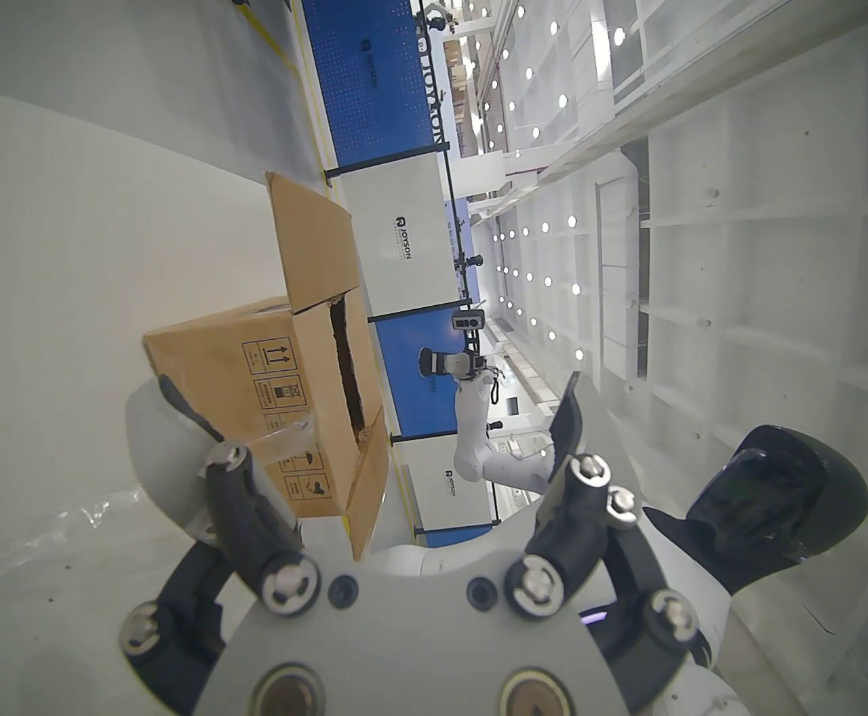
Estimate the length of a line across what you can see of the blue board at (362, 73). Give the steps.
Actual size ≈ 88.0 cm
Edge pixels: (320, 83), (420, 61)
Size in the image = √((420 − 320)² + (83 − 61)²) = 102 px
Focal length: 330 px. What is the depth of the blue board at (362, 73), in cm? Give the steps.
Depth = focal length × actual size ÷ size in the image = 330 × 88.0 ÷ 102 = 284.7 cm
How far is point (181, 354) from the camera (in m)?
0.312
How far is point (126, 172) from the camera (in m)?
0.312
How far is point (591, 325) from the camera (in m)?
5.992
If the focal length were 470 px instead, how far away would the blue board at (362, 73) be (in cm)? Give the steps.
Depth = focal length × actual size ÷ size in the image = 470 × 88.0 ÷ 102 = 405.5 cm
